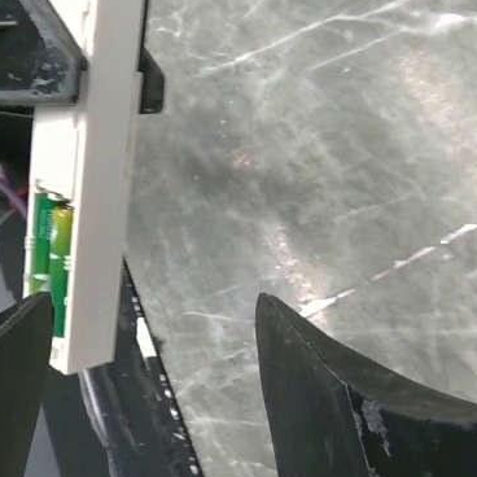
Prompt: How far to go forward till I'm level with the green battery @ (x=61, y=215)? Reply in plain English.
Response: The along-axis distance from the fingertips to the green battery @ (x=61, y=215) works out to 0.027 meters.

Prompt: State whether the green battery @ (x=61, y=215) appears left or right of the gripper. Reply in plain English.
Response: With respect to the fingers, the green battery @ (x=61, y=215) is located on the left.

